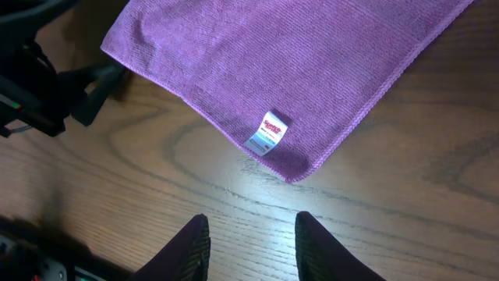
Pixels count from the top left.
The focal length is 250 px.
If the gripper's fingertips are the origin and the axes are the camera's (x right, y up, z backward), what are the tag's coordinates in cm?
(1.3, 3.3, -11.7)
